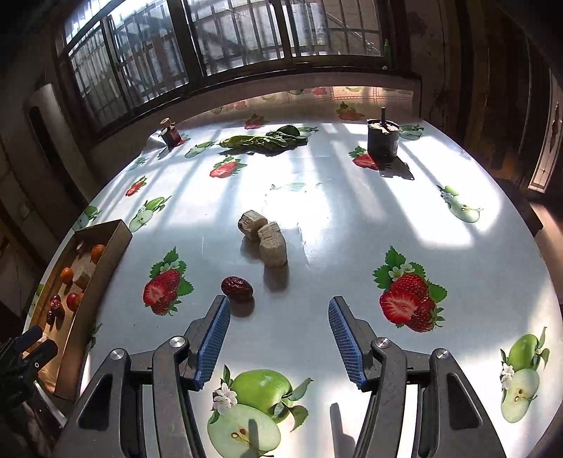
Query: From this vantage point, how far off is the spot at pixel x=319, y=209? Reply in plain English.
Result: In camera coordinates, the spot at pixel x=319, y=209 has a depth of 0.268 metres.
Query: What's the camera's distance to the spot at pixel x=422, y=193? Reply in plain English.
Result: The spot at pixel x=422, y=193 sits 0.257 metres from the camera.
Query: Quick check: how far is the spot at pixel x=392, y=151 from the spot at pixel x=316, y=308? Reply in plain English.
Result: A string stretched from the spot at pixel x=392, y=151 to the spot at pixel x=316, y=308 would measure 0.302 metres.
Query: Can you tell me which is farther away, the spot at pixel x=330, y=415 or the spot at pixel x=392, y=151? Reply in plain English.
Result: Of the spot at pixel x=330, y=415 and the spot at pixel x=392, y=151, the more remote from the camera is the spot at pixel x=392, y=151.
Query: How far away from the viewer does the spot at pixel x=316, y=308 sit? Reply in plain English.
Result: As far as I can tell, the spot at pixel x=316, y=308 is 0.185 metres from the camera.
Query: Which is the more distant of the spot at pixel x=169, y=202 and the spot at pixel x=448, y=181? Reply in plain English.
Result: As for the spot at pixel x=169, y=202 and the spot at pixel x=448, y=181, the farther away is the spot at pixel x=169, y=202.
